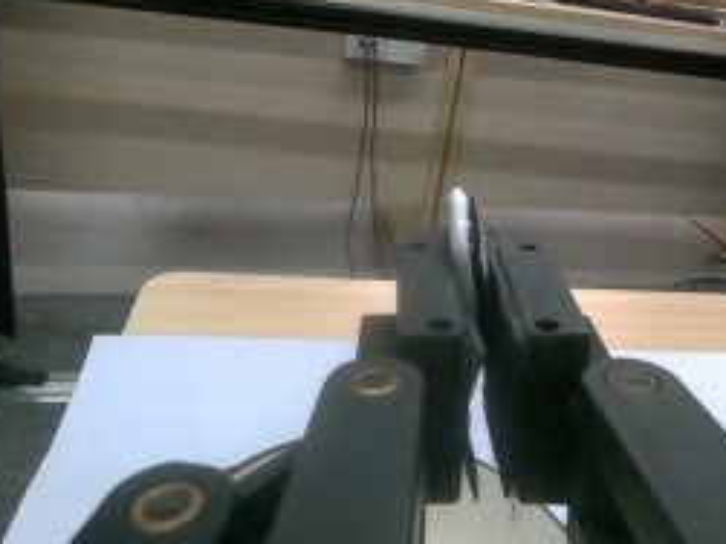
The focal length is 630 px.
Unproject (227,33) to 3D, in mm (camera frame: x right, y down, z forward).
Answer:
(-260, -462, 1212)

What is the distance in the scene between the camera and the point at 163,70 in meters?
1.237

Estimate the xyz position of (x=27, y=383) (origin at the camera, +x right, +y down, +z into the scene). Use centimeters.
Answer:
(-60.7, 20.1, 119.3)

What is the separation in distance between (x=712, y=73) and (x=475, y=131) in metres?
0.525

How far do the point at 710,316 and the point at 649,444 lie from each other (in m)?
0.453

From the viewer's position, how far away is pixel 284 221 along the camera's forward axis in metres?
1.700

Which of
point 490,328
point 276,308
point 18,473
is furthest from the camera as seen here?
point 18,473

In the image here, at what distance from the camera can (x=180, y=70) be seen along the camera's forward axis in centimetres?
124.0

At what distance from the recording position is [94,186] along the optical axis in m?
1.350

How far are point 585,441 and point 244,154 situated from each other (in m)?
1.329

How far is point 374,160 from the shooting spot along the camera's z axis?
1.387 m

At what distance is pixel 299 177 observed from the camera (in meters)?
1.385

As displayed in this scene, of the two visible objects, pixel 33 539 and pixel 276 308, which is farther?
pixel 276 308

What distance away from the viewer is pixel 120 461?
269 mm

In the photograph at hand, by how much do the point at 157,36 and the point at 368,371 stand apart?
1.279 metres

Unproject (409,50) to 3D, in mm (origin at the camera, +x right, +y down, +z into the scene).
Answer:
(96, -453, 1261)

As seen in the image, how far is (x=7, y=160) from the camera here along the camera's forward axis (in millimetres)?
1301

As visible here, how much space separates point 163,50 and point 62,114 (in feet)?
0.790

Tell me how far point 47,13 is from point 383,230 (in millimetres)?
822

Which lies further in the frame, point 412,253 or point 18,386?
point 18,386

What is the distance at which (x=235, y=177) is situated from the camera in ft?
4.494

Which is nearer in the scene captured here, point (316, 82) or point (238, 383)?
point (238, 383)

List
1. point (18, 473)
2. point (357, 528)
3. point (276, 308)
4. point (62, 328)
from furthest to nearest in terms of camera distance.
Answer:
point (62, 328)
point (18, 473)
point (276, 308)
point (357, 528)
